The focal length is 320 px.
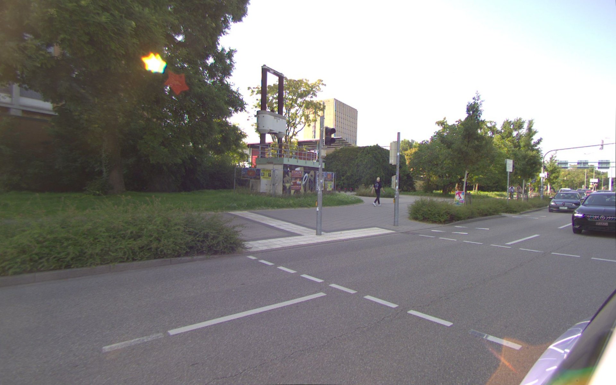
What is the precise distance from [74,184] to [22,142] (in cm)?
409

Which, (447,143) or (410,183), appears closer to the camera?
(447,143)

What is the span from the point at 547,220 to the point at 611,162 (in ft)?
228

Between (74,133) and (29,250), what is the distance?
1990 centimetres

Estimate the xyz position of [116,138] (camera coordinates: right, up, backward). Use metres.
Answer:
(-11.65, 3.03, -19.78)

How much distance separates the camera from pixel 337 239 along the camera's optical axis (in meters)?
9.00

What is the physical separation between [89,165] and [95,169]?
68 centimetres

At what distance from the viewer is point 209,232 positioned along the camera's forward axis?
6765mm

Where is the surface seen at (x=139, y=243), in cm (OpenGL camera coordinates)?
(-302, -97, -584)

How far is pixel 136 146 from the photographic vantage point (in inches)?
509

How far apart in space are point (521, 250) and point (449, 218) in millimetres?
6368

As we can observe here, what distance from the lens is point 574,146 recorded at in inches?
1171

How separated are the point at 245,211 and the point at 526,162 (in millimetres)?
21735

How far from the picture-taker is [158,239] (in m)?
6.24

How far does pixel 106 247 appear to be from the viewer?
5.94 m

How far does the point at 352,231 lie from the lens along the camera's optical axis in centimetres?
1039

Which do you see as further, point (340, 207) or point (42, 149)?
point (42, 149)

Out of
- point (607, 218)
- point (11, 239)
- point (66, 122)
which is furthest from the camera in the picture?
point (66, 122)

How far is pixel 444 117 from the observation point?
169 ft

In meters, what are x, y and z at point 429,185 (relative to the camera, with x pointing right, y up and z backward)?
(17.39, 0.49, -44.05)

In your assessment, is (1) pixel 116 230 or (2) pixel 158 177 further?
(2) pixel 158 177

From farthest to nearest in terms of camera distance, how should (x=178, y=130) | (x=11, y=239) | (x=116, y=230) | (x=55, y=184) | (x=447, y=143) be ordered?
(x=55, y=184) → (x=447, y=143) → (x=178, y=130) → (x=116, y=230) → (x=11, y=239)

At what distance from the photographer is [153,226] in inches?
235
